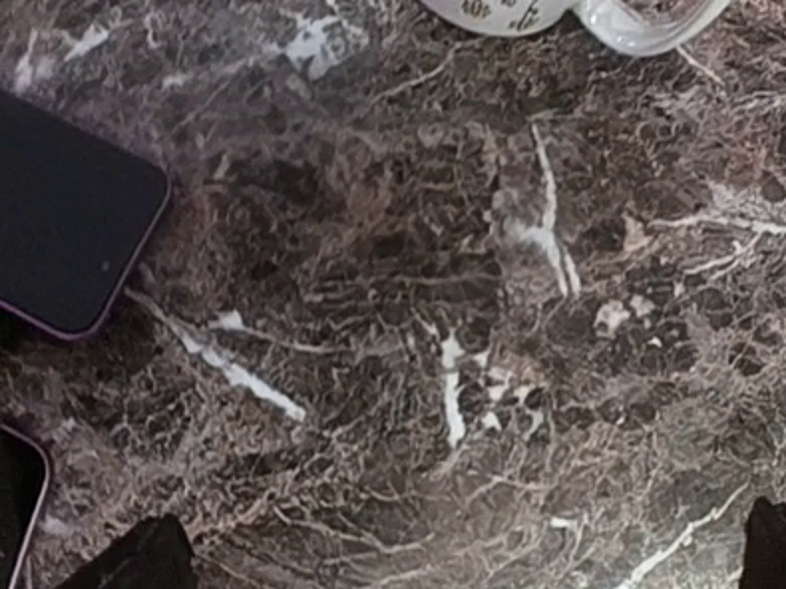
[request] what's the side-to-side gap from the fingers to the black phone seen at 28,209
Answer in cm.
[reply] left 14.7 centimeters
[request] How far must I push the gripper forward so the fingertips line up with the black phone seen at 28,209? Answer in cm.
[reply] 11.9 centimeters
